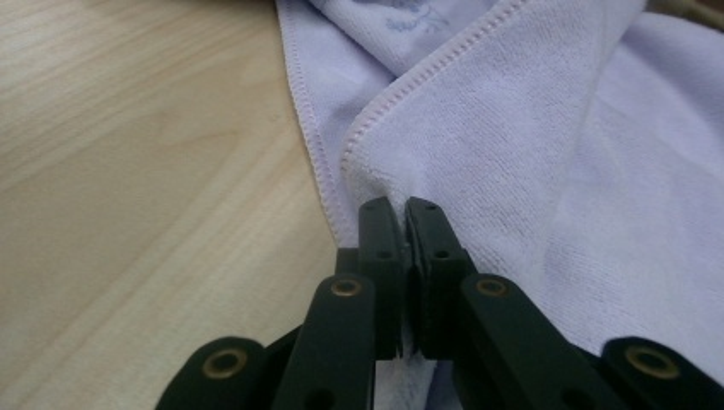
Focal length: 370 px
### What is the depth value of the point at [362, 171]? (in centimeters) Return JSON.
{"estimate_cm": 11.9}

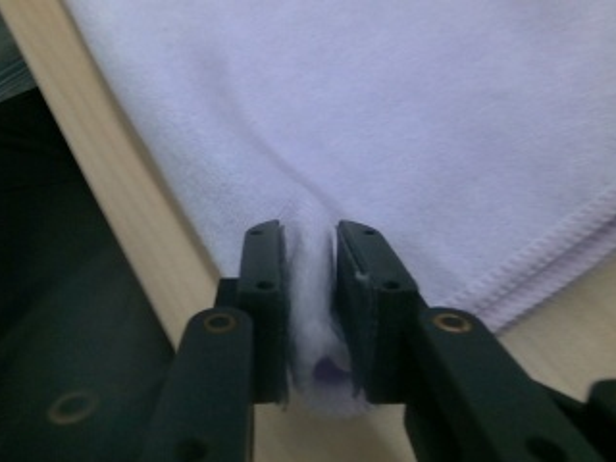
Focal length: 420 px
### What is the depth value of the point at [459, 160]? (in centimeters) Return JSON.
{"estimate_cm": 15.1}

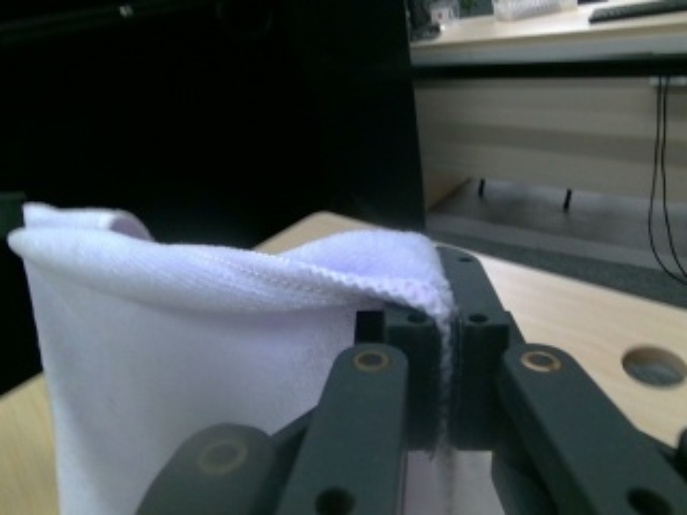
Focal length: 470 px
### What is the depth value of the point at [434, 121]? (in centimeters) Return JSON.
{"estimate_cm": 178.3}

